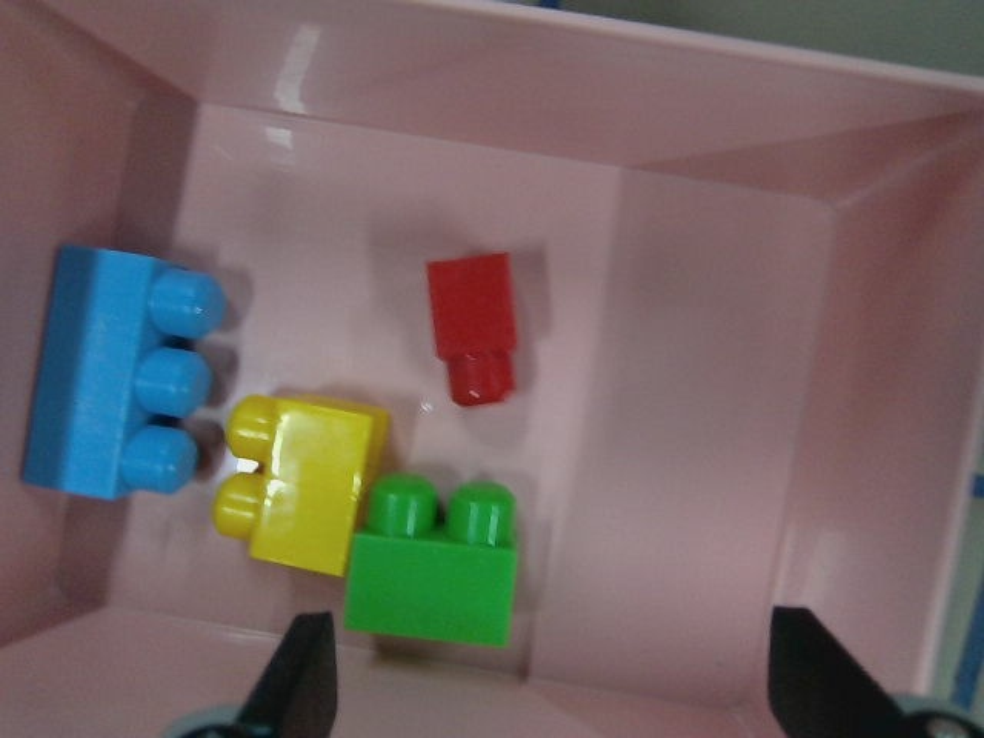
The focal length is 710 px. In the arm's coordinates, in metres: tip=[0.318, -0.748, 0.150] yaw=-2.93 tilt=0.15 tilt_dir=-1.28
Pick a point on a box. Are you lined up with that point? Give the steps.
Box: pixel (538, 69)
Where the gripper would land: (532, 524)
Offset right in the image ~ 0.004 m
Offset up in the image ~ 0.154 m
Image right, in the arm's axes = (cos(yaw), sin(yaw)) = (cos(-2.93), sin(-2.93)) = (-0.978, -0.210)
Image up, in the arm's axes = (-sin(yaw), cos(yaw)) = (0.210, -0.978)
Move = offset right * image right + offset up * image up = 0.004 * (-0.978, -0.210) + 0.154 * (0.210, -0.978) = (0.028, -0.151) m
Target = tip + move = (0.318, -0.748) + (0.028, -0.151) = (0.346, -0.899) m
Distance to move = sqrt(0.028**2 + (-0.151)**2) = 0.154 m
Lined up (within 0.02 m)? 0.154 >= 0.02, so no
